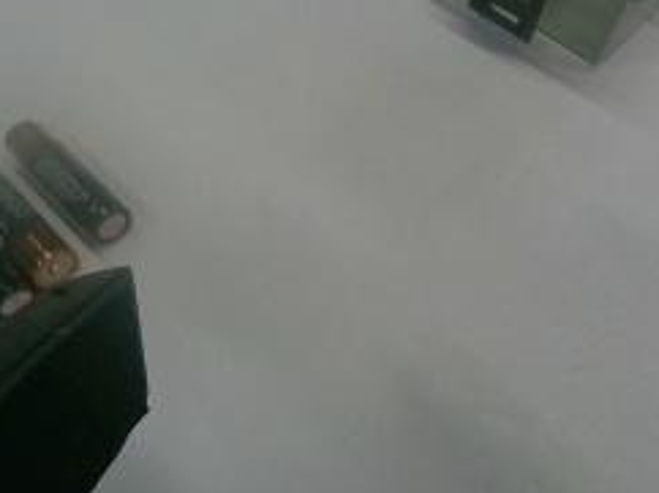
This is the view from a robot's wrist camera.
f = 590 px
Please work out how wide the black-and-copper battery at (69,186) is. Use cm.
About 1.6 cm.

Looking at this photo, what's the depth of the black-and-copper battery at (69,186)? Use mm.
About 186 mm.

